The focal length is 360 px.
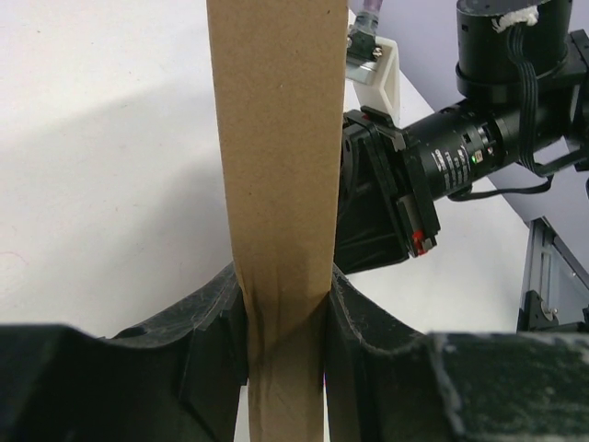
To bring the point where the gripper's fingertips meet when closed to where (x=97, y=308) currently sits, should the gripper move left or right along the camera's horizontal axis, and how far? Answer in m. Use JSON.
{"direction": "left", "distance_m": 0.119}

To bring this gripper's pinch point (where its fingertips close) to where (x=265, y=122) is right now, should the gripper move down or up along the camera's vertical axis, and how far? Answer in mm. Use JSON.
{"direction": "up", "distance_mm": 40}

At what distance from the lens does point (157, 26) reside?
1.131 feet

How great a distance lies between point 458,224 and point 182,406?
52.8 cm

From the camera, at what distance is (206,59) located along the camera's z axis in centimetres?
36.5

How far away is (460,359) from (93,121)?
303mm

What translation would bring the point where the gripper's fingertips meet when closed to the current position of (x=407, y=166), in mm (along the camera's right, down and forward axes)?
(70, -51, 66)

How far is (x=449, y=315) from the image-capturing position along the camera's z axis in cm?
41.7

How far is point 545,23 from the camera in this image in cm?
18.5

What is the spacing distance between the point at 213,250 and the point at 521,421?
10.38 inches

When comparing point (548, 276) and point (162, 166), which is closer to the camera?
point (162, 166)

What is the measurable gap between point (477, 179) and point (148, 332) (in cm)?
23.7

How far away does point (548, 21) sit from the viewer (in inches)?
7.26

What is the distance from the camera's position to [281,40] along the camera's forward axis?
76mm

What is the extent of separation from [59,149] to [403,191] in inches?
9.23

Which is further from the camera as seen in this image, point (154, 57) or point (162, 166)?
point (154, 57)

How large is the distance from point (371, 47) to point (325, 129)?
0.140m

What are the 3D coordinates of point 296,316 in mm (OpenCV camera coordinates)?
(0, 27, 107)

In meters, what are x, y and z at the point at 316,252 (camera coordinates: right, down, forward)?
(0.005, 0.008, 0.099)

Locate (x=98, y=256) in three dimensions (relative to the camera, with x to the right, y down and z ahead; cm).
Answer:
(-13.0, 2.1, 23.1)

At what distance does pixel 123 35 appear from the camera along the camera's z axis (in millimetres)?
317

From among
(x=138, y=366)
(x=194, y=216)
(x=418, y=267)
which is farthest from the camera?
(x=418, y=267)

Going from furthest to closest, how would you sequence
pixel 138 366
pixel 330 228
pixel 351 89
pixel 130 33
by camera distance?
pixel 351 89 → pixel 130 33 → pixel 330 228 → pixel 138 366

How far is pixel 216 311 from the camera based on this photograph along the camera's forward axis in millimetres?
88

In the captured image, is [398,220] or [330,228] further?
[398,220]

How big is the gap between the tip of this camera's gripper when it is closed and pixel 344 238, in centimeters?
10.9

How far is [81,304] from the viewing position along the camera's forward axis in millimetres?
215
